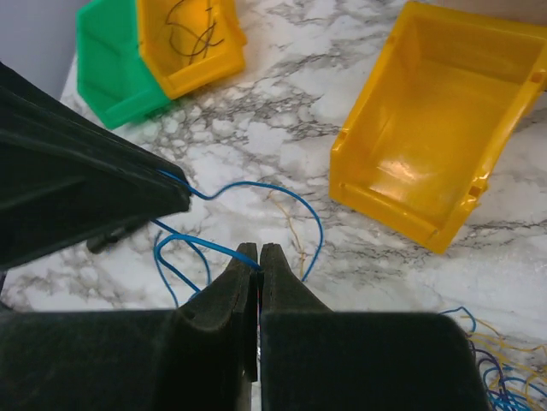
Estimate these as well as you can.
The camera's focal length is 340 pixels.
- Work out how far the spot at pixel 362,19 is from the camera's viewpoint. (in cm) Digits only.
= 39.4
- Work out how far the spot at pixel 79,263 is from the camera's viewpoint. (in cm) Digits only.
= 52.5
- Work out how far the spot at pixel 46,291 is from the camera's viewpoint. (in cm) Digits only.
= 54.7
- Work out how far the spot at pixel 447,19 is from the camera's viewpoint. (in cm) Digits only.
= 26.2
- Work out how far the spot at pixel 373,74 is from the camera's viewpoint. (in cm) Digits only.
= 28.6
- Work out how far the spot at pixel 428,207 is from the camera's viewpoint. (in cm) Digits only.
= 32.5
